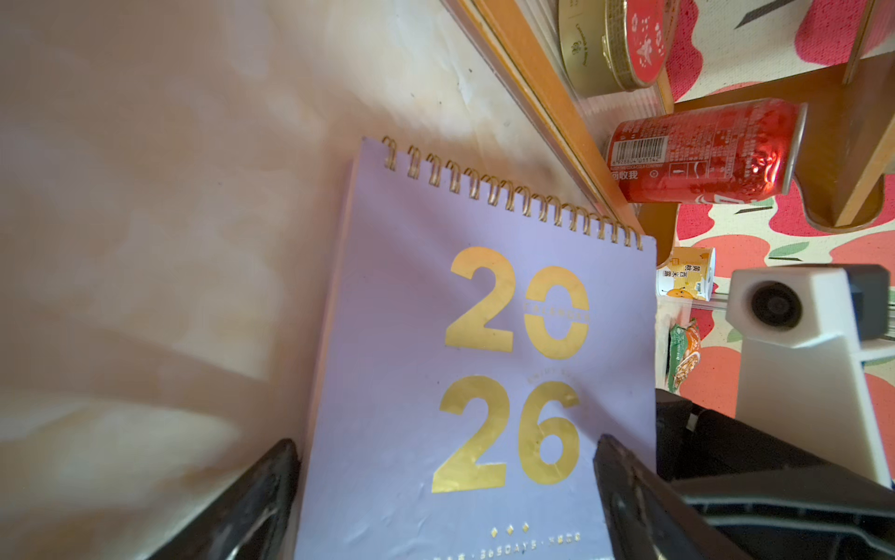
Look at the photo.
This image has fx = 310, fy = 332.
my fingertips and the red can: how far apart? Reply in plain English. Measured at the fingertips, my distance to the red can is 10.0 inches.
Tell me if the lilac cover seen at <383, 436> is further right than the fingers. No
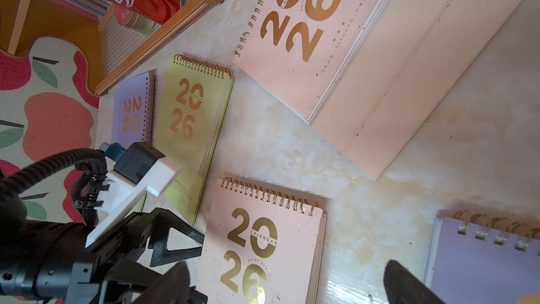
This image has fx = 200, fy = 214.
my fingertips and the lilac cover seen at <480, 275>: how far apart? Reply in plain English. Measured at the fingertips, my distance to the lilac cover seen at <480, 275> is 4.9 inches.
Tell me if the red can is further right than the fingers. No
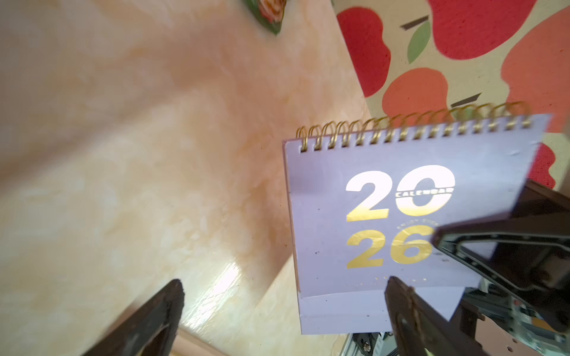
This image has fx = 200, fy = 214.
my fingertips and the green snack packet: how far apart? Reply in plain English. Measured at the fingertips, my distance to the green snack packet is 11.7 inches.
